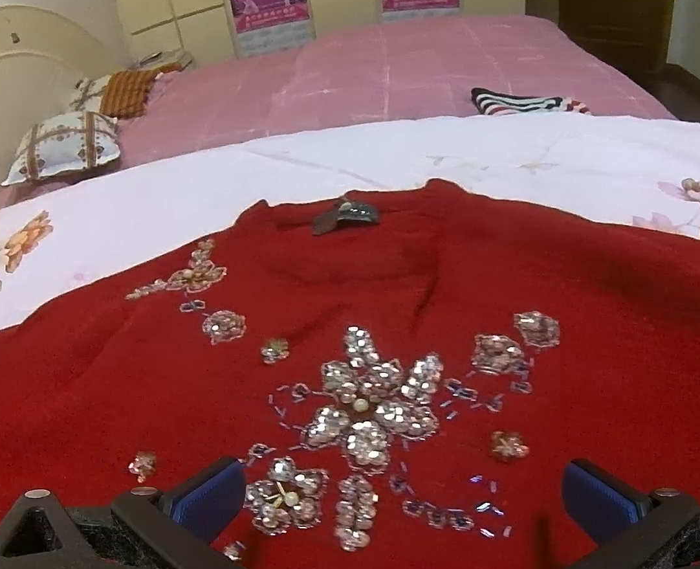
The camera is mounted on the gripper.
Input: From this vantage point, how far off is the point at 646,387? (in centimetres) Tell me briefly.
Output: The point at 646,387 lies at roughly 17.4 centimetres from the camera.
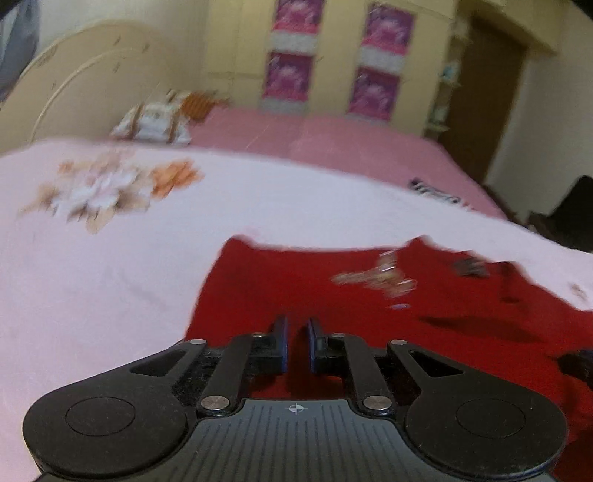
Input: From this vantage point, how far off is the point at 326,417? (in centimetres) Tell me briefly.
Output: The point at 326,417 lies at roughly 5.6 centimetres from the camera.
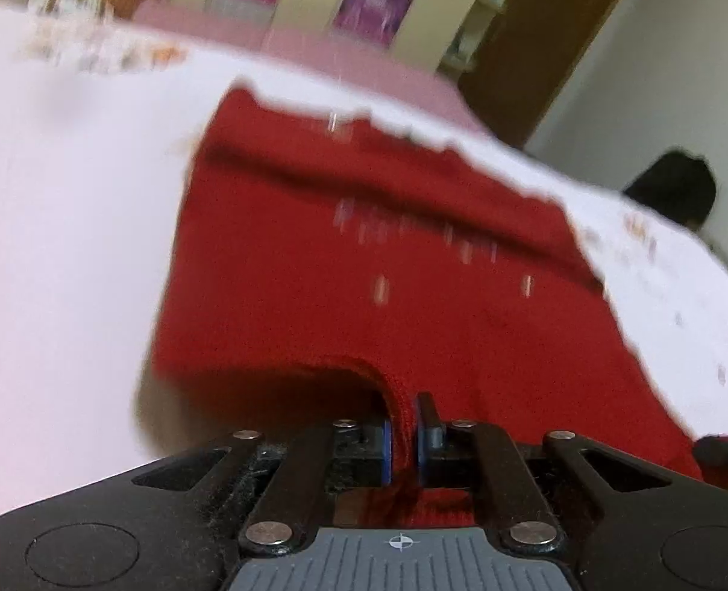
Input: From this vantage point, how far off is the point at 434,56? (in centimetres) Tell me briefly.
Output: The point at 434,56 lies at roughly 246.8 centimetres from the camera.
